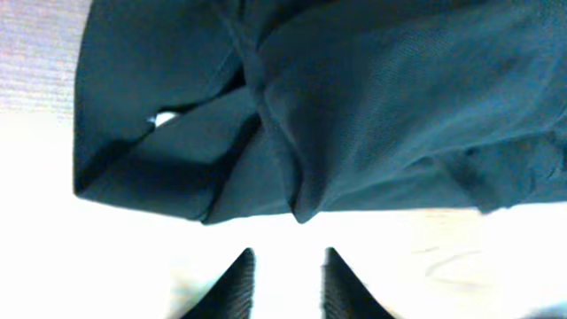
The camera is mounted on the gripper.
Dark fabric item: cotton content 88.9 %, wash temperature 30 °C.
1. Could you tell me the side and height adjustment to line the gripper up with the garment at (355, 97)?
Right: 2.6 centimeters, up: 4.6 centimeters.
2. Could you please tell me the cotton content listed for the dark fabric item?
88.9 %
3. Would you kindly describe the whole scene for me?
A piece of dark blue-green fabric, possibly a garment, lies folded and crumpled across a very bright, pale surface. Two dark gripper tips reach in from the bottom edge of the view. The image is somewhat blurry, and the pale surface looks overexposed in places.
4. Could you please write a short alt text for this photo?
Dark, crumpled fabric lies on a bright white surface, with two dark gripper tips at the bottom edge.
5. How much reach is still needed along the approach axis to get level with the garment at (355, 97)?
3.3 centimeters.
